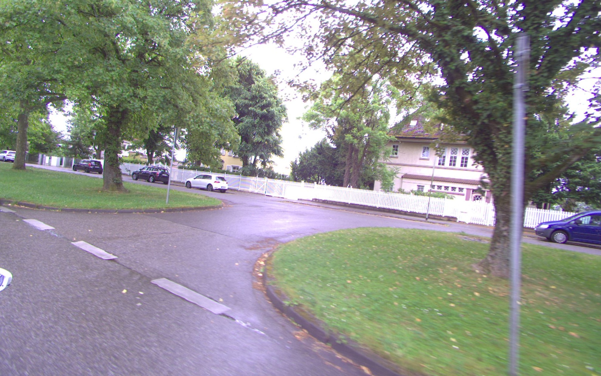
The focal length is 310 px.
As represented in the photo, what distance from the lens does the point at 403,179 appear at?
30.6 metres

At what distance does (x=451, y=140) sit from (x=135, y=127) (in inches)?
660

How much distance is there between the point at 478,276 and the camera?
19.6ft

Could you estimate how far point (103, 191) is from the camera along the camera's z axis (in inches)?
541

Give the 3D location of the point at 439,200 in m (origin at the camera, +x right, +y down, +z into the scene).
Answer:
(9.92, 0.26, 22.36)

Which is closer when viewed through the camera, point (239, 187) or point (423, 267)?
point (423, 267)

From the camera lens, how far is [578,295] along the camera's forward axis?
5554 mm

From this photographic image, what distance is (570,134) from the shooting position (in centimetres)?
440

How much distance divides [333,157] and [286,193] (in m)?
7.03

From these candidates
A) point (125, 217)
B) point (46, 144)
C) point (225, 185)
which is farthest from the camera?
point (46, 144)

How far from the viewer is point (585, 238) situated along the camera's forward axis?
48.3ft

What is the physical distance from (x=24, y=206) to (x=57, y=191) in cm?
302

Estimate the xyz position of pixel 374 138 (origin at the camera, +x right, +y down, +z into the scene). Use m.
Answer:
(5.79, -4.41, 24.62)

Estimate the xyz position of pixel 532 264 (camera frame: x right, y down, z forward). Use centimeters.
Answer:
(596, 169, 797)

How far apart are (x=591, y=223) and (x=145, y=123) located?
24697 mm

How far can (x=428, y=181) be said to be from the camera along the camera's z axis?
29299 millimetres

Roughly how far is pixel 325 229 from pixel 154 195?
9.11 m

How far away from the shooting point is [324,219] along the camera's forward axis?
13757 mm

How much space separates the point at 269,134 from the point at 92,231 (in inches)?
984

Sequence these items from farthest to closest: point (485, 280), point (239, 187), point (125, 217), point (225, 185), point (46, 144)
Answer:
point (46, 144) > point (239, 187) > point (225, 185) > point (125, 217) > point (485, 280)

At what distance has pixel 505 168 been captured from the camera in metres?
5.93

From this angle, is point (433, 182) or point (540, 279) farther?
point (433, 182)

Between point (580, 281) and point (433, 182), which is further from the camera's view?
point (433, 182)
